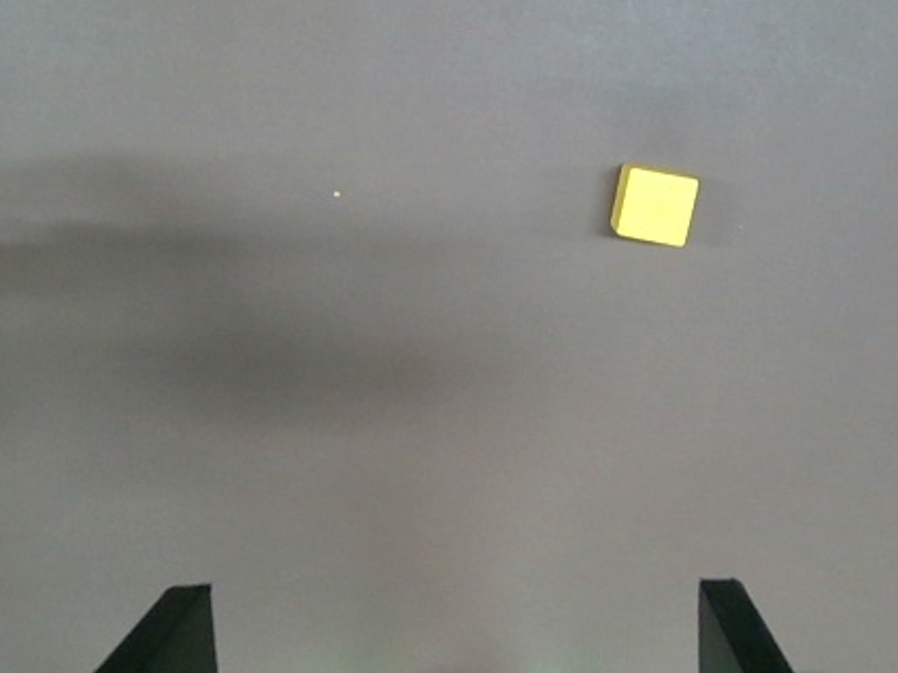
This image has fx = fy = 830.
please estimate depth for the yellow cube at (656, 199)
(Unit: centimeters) 58.4 cm
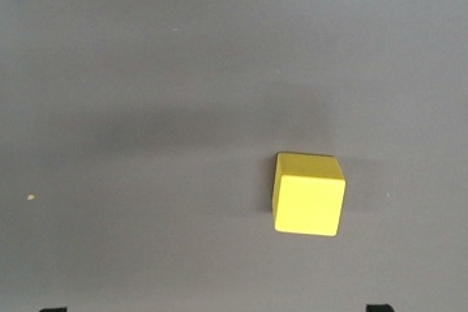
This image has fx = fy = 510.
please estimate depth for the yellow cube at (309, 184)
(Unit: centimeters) 38.2 cm
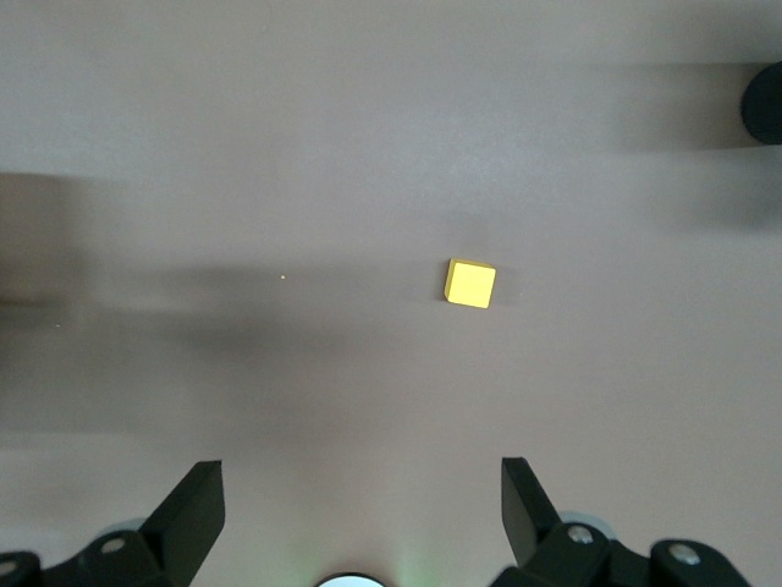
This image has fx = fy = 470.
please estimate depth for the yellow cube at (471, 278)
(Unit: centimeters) 56.6 cm
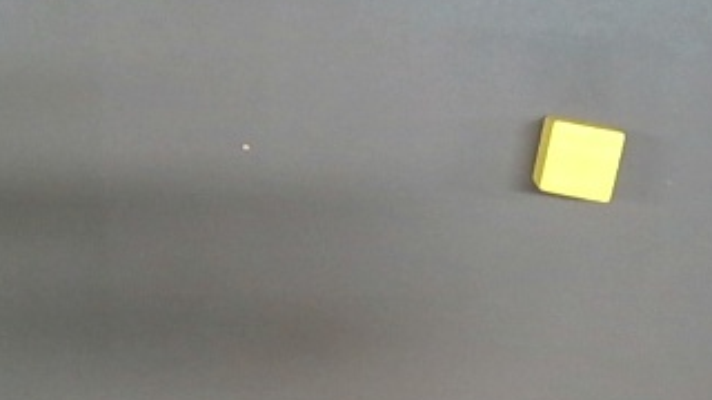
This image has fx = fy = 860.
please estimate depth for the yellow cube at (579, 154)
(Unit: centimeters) 58.4 cm
